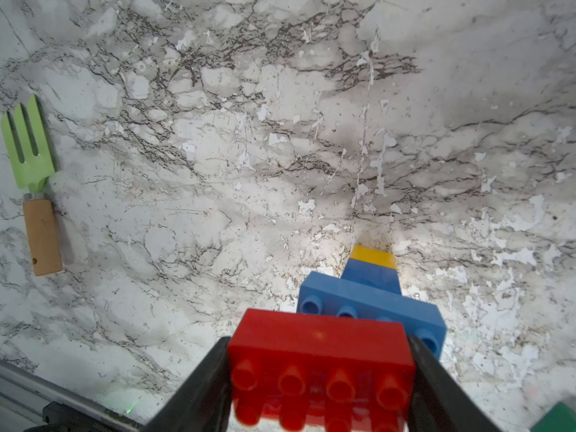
Between the surface at x=538, y=240 and the surface at x=56, y=30, how much farther out is the latter? I need it in millimeters. No need to be exact.
132

For the surface at x=231, y=381 and the surface at x=31, y=391, whose distance to the camera is larger?
surface at x=31, y=391

The surface at x=392, y=367 or the surface at x=284, y=276, farther from camera?
surface at x=284, y=276

please estimate depth for the surface at x=333, y=333
I need it in millimeters. No need to be exact.
83

dist the surface at x=392, y=367 to the surface at x=31, y=391? I need it in millimeters. No need to be exact.
526

I'm wondering how far the surface at x=538, y=240 is from the surface at x=284, y=276. I need it in millimeters. No need to be exact.
192

So how far is the surface at x=231, y=381 from the surface at x=56, y=30? I need it in millimeters. No need to be exact.
384

